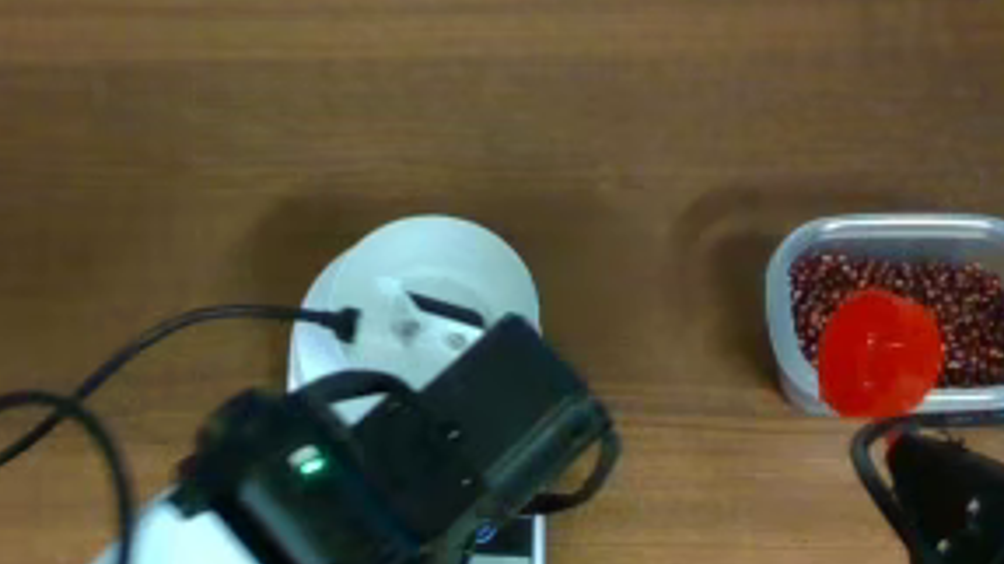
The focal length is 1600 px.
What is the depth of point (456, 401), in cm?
54.5
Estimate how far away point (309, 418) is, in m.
0.501
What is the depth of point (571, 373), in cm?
54.0
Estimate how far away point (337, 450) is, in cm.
49.7
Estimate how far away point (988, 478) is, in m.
0.622
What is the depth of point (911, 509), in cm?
66.4
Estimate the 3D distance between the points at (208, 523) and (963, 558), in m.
0.318
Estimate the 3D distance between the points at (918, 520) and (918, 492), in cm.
1.3
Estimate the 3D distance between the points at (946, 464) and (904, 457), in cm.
2.6
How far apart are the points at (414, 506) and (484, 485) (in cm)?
4.9
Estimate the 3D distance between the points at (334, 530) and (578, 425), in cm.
12.1
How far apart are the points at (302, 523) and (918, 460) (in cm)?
31.7
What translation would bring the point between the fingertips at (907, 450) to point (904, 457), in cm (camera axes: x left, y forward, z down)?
0.4, -0.5, 0.3
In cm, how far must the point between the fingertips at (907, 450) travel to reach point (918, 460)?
1.5
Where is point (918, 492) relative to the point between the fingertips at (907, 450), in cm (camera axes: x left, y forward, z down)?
0.2, -1.7, 1.7
